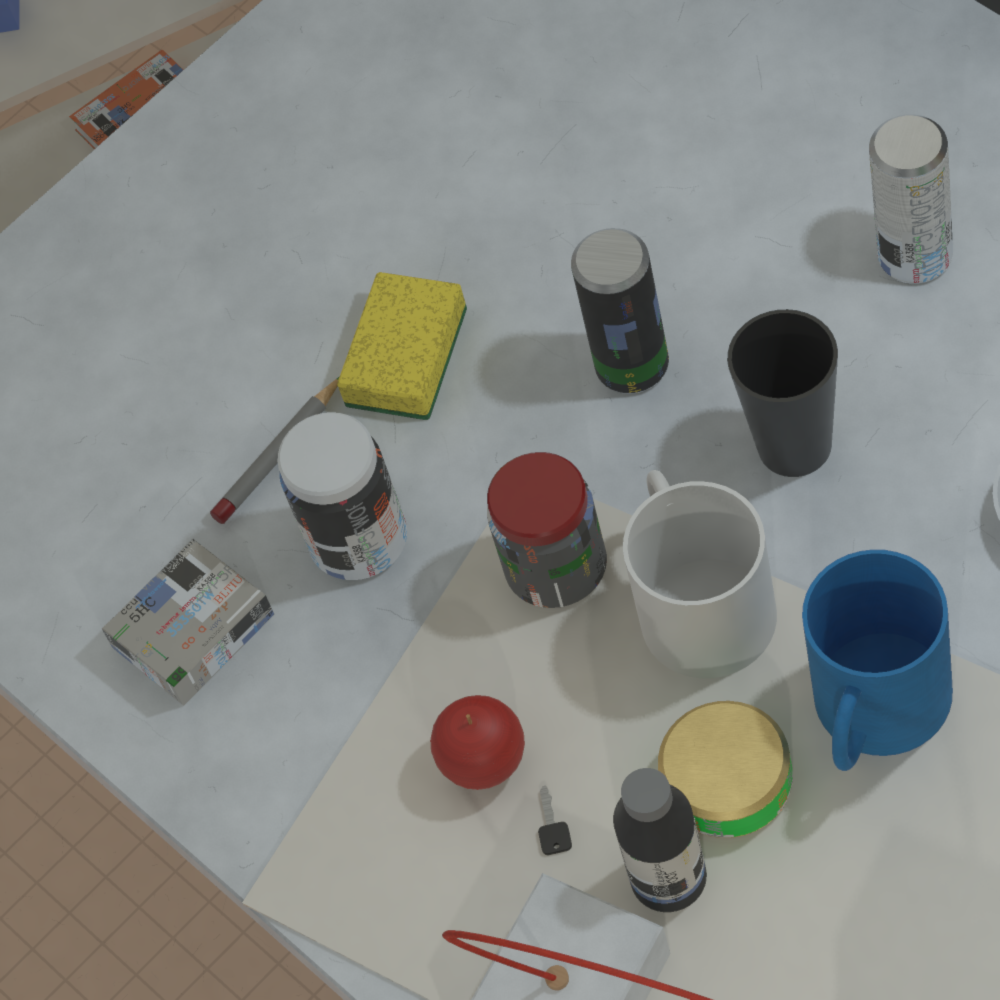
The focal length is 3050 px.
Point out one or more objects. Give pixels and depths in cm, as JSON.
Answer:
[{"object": "bottle", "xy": [659, 842], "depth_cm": 185.8}, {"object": "cup", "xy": [787, 370], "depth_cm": 207.4}]

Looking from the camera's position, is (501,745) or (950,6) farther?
(950,6)

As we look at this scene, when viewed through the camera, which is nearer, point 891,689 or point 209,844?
point 891,689

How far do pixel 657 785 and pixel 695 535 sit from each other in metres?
0.245

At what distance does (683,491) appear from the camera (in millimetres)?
1984

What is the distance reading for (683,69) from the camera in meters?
2.286

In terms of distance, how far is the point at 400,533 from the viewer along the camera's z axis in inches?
82.36

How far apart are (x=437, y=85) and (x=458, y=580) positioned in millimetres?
434

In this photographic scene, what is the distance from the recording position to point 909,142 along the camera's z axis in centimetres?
205.5

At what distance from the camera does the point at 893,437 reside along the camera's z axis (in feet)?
6.877

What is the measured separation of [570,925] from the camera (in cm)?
189.5

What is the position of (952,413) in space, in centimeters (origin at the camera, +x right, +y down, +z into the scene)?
(31.2, -6.0, 209.8)

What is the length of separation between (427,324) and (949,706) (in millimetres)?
470

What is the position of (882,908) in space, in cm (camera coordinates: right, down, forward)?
(24.1, 25.7, 192.0)

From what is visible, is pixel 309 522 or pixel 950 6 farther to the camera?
pixel 950 6

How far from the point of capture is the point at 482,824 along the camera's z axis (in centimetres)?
199.2

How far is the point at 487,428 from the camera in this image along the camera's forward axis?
7.056ft

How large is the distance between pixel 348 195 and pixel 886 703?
0.621 m
